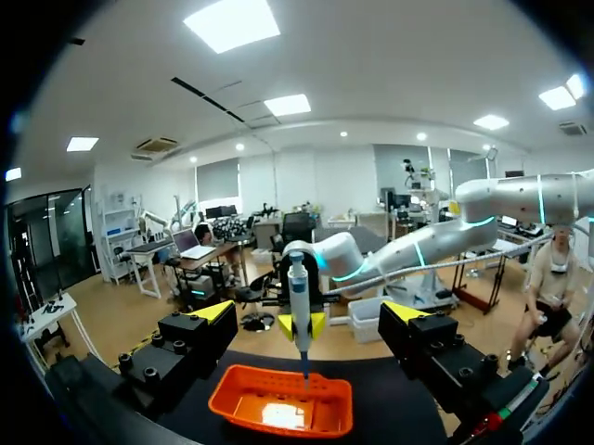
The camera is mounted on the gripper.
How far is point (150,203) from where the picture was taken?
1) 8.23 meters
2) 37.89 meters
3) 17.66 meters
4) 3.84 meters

4)

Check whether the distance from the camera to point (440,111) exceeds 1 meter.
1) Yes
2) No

1)

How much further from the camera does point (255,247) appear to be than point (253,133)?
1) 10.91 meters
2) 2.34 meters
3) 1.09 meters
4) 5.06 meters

3)

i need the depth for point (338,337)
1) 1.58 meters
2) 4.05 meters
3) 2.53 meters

1)

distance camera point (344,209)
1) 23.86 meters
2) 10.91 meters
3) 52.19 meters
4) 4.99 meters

4)

